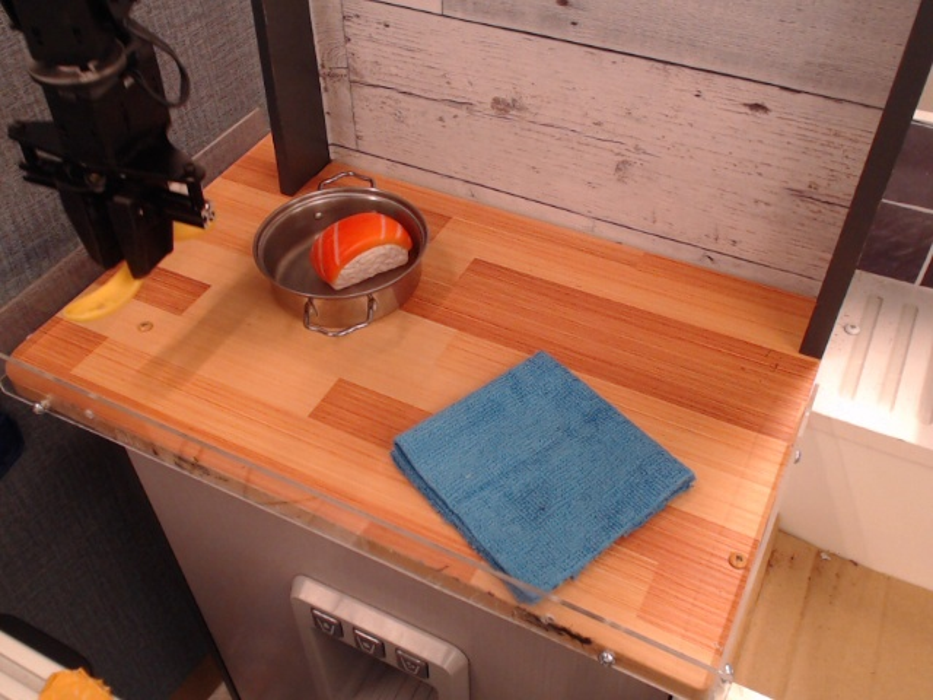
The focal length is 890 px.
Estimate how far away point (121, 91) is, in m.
0.390
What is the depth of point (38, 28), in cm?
35.7
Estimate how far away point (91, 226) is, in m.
0.431
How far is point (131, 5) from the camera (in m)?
0.384
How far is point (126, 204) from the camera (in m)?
0.409
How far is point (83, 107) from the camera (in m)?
0.381
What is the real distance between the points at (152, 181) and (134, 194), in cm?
1.0
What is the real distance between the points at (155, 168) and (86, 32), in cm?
6.4
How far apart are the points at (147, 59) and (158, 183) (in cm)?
5.6
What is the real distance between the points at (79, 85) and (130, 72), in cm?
3.1
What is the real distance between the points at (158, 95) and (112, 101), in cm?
3.2
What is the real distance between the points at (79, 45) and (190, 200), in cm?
7.9
